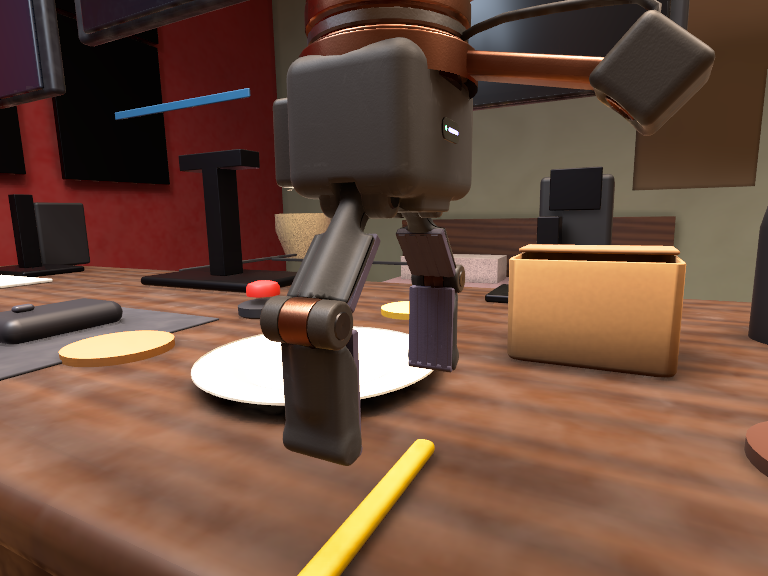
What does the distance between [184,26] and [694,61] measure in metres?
3.08

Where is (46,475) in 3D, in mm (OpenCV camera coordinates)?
(-175, 97, 238)

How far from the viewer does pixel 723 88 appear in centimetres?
216.3

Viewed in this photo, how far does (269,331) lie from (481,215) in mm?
2736

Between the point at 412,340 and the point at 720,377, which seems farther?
the point at 720,377

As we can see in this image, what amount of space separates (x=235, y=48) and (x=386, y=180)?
129.62 inches

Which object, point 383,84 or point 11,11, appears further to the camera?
point 11,11

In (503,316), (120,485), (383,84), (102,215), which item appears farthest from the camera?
(102,215)

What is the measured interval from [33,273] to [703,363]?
4.216 ft

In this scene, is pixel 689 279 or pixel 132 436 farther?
pixel 689 279

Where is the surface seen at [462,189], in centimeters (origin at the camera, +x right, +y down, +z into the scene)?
(3.3, -4.2, 19.4)

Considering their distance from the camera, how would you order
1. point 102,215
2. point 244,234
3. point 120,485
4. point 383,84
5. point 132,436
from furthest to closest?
1. point 244,234
2. point 102,215
3. point 132,436
4. point 120,485
5. point 383,84

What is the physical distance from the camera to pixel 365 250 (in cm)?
15.1

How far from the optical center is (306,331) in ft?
0.44

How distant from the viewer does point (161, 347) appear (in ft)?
1.46

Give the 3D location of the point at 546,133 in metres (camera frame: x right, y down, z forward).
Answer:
(0.898, -0.854, 2.537)

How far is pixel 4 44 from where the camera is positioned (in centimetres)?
101.6

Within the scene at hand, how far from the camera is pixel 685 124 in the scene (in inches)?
88.57

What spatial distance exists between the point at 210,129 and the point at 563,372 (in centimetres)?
288.3

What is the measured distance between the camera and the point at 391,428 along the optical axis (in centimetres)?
28.2

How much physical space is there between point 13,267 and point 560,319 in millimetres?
1338

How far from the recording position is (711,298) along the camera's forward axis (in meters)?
2.31

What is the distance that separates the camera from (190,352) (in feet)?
1.47
